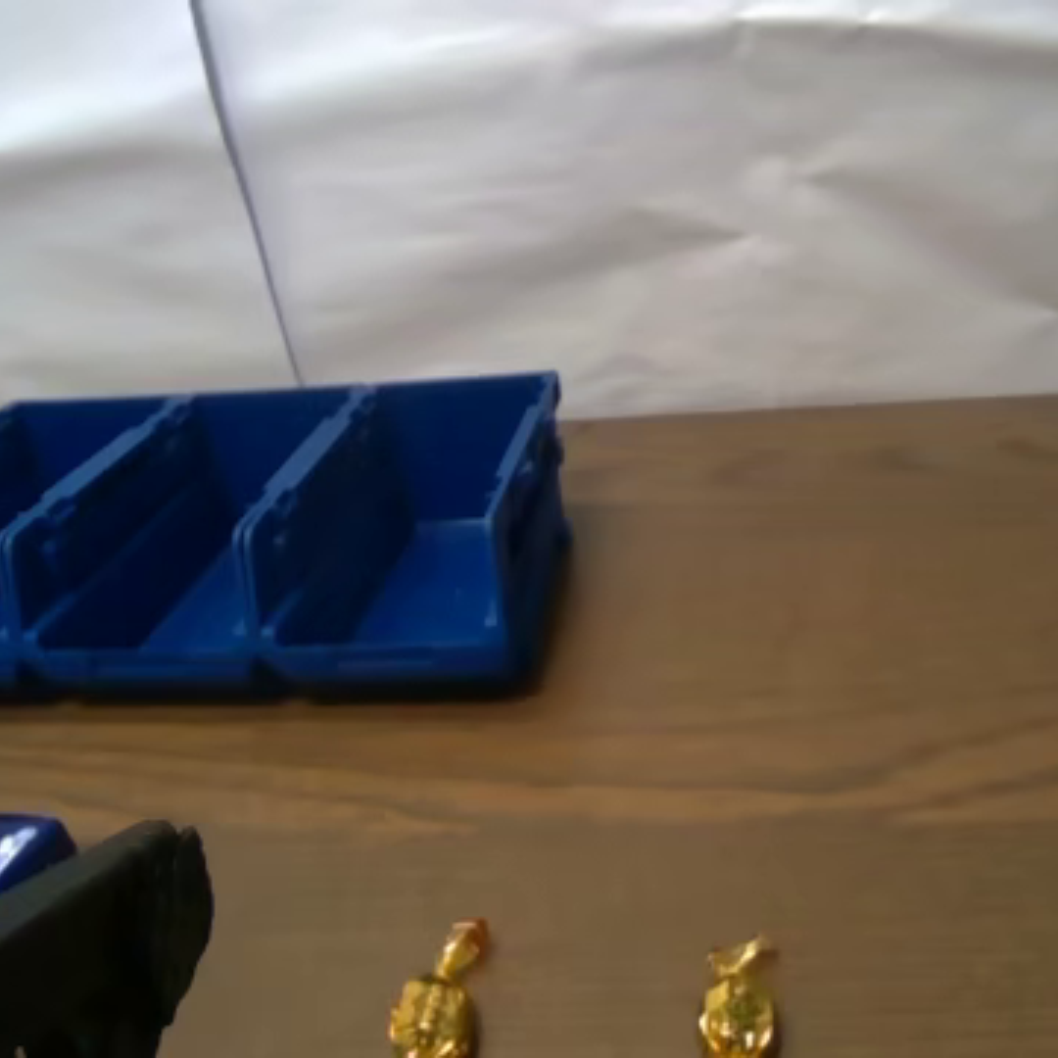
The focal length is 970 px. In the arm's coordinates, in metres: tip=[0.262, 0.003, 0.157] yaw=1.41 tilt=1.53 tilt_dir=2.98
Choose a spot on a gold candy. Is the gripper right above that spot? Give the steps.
Gold candy: pixel (436, 1015)
Going straight down, the gripper lands: below the image
Error right in the image ≈ -0.079 m
Error up in the image ≈ 0.088 m
Image right, in the arm's axes = (cos(yaw), sin(yaw)) = (cos(1.41), sin(1.41)) = (0.160, 0.987)
Image up, in the arm's axes = (-sin(yaw), cos(yaw)) = (-0.987, 0.160)
Move = error right × image right + error up × image up = -0.079 × (0.160, 0.987) + 0.088 × (-0.987, 0.160) = (-0.099, -0.064) m
Goal = tip + move = (0.262, 0.003) + (-0.099, -0.064) = (0.163, -0.061) m
Distance to move = √((-0.099)² + (-0.064)²) = 0.118 m
Lined up (within 0.02 m)? 0.118 ≥ 0.02, so no
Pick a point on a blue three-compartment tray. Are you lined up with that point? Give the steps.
Blue three-compartment tray: pixel (304, 539)
Going straight down, the gripper lands: below the image
Error right in the image ≈ -0.163 m
Error up in the image ≈ 0.266 m
Image right, in the arm's axes = (cos(yaw), sin(yaw)) = (cos(1.41), sin(1.41)) = (0.160, 0.987)
Image up, in the arm's axes = (-sin(yaw), cos(yaw)) = (-0.987, 0.160)
Move = error right × image right + error up × image up = -0.163 × (0.160, 0.987) + 0.266 × (-0.987, 0.160) = (-0.289, -0.118) m
Goal = tip + move = (0.262, 0.003) + (-0.289, -0.118) = (-0.027, -0.115) m
Distance to move = √((-0.289)² + (-0.118)²) = 0.312 m
Lined up (within 0.02 m)? 0.312 ≥ 0.02, so no
